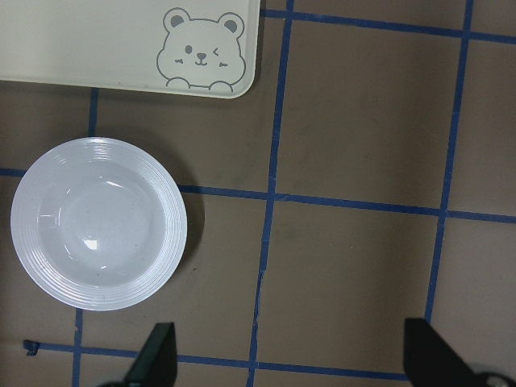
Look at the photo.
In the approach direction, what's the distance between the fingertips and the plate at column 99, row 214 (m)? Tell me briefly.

Close to 0.343 m.

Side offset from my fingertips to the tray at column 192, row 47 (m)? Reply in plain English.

0.101 m to the left to line up with the tray at column 192, row 47.

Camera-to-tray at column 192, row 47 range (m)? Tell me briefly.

I'd say 0.489 m.

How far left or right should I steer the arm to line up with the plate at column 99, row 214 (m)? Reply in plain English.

Roughly 0.228 m to the left for the plate at column 99, row 214.

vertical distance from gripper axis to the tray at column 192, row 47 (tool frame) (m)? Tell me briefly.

You need 0.210 m up.

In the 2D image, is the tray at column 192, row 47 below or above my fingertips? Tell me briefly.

In the 2D image, the tray at column 192, row 47 is above the fingertips.

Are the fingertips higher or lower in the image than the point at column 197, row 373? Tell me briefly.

In the image, the fingertips appear higher than the point at column 197, row 373.

